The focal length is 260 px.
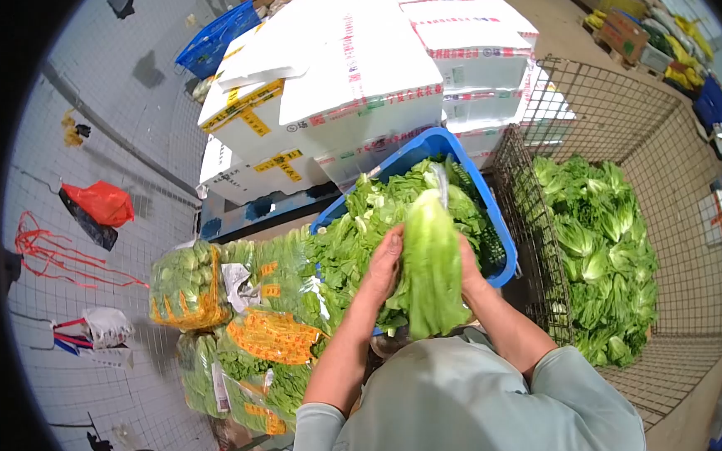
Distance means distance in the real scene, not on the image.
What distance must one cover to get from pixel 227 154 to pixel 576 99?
1750mm

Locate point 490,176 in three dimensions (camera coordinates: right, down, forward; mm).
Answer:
(727, -287, 1303)

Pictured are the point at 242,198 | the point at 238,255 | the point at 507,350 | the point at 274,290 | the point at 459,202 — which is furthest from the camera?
the point at 242,198

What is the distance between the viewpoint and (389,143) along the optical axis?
0.838 m

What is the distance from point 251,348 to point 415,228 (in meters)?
0.854

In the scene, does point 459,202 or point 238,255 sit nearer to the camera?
point 459,202

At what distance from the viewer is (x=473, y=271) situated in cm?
38.3

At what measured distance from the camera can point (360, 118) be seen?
684 millimetres

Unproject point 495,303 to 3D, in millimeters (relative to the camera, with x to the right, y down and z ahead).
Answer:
(219, 129, 365)

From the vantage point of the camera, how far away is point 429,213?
0.365 meters

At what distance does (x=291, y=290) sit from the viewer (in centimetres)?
106.5

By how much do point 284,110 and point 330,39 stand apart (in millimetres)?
381

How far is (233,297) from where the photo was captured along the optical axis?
1.134 metres

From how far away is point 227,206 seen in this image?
5.842 ft

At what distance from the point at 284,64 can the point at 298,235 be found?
0.737 m

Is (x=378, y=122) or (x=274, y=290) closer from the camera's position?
(x=378, y=122)

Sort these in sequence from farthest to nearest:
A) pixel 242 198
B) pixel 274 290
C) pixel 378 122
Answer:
pixel 242 198, pixel 274 290, pixel 378 122

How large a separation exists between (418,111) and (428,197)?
43.5 centimetres

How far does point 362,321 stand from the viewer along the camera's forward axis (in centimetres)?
39.7

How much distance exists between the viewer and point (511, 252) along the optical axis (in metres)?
0.512

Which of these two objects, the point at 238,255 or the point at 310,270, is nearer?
the point at 310,270

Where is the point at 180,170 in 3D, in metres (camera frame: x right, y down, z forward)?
(-1.746, -0.537, 1.953)

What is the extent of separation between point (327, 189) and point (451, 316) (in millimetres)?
1302
